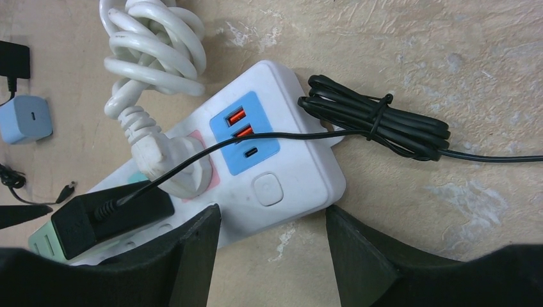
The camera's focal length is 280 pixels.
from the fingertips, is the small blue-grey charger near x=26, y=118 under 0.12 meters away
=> no
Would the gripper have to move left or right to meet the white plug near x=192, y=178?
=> left
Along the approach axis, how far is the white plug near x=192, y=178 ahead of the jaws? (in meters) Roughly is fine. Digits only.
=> 0.01
